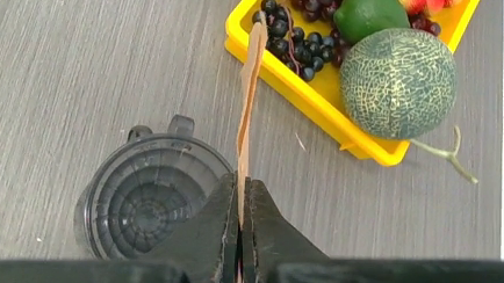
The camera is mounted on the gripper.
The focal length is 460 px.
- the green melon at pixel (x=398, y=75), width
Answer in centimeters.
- Maybe 11.2 cm.
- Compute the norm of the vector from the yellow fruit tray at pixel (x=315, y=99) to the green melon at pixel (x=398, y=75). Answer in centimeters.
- 9.0 cm or so.
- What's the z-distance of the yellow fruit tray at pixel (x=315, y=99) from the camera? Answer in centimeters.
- Depth: 48.1 cm.
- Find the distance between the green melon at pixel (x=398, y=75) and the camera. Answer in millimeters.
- Its depth is about 429 mm.
